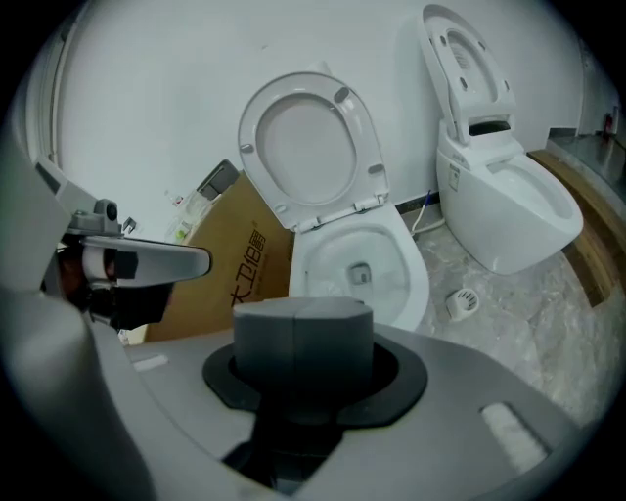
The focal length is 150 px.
Q: If I'm looking through this camera, how far away is the spot at pixel (201,328), in centimeters? Just the number.
A: 30.4
Q: Say which is nearer to the lens: the spot at pixel (248,292) or the spot at pixel (417,281).
A: spot at pixel (417,281)
Q: In this image, which is closer: the spot at pixel (311,229) or the spot at pixel (197,233)?
A: spot at pixel (197,233)
